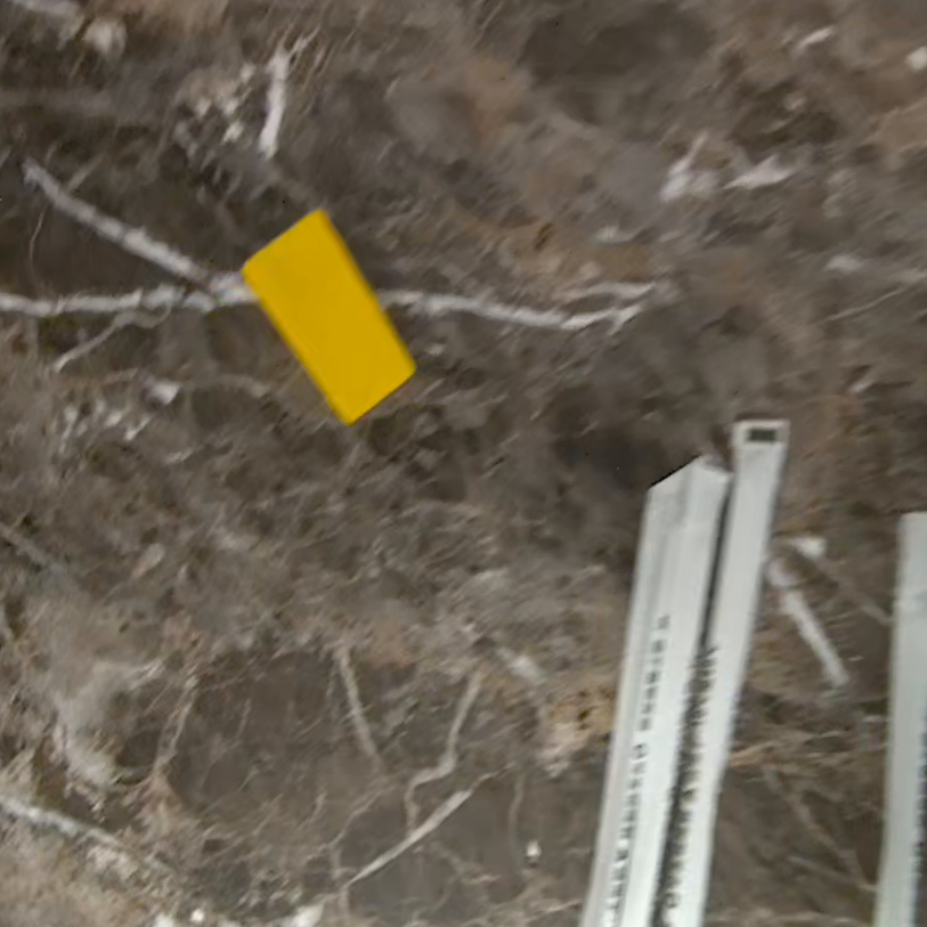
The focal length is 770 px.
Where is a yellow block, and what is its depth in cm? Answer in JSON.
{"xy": [316, 295], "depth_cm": 23.6}
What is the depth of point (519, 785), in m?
0.237
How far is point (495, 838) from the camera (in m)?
0.235
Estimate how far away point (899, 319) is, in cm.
25.8
